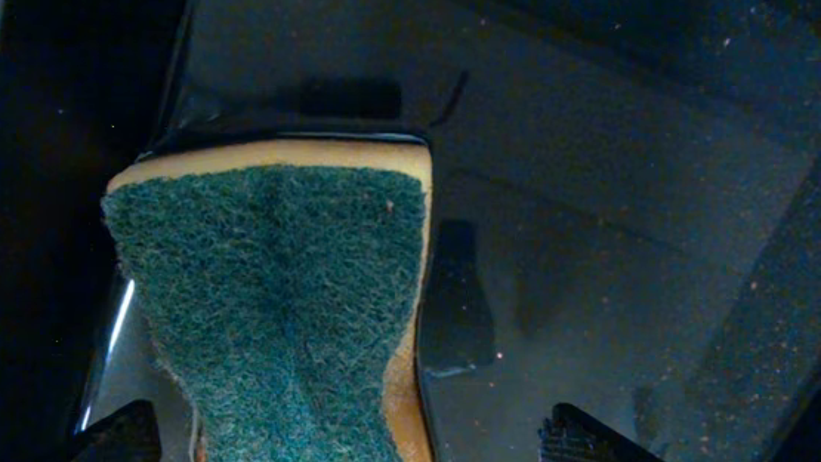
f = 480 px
You point straight at the green-topped sponge at <281, 332> after moving 1.1 centimetres left and 2.3 centimetres up.
The distance from the camera to the green-topped sponge at <281, 332> is 8.5 centimetres.
